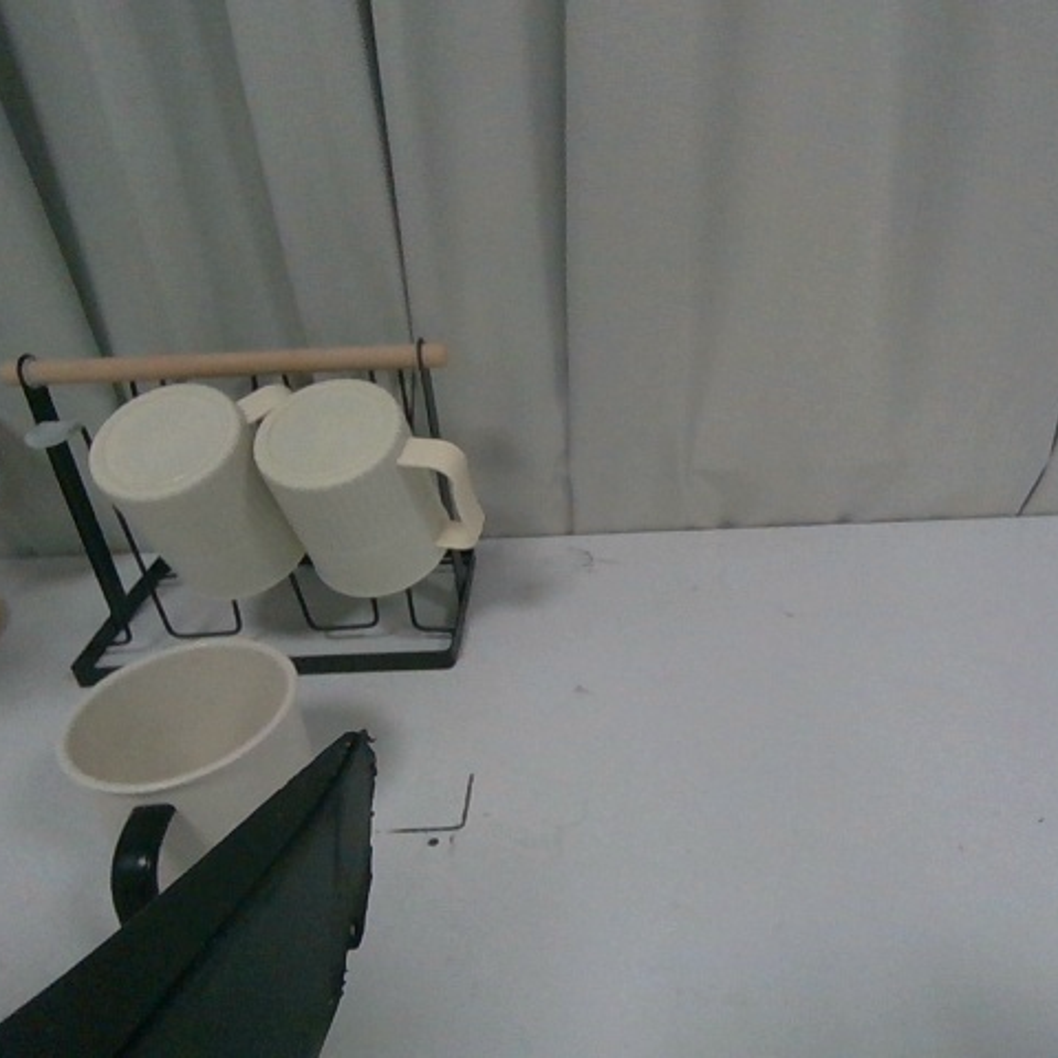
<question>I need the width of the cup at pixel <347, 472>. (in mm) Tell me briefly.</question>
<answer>I'd estimate 81 mm.</answer>
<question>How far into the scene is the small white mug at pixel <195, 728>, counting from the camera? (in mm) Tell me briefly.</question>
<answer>It's roughly 401 mm from the lens.</answer>
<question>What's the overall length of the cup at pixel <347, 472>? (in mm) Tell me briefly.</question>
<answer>115 mm or so.</answer>
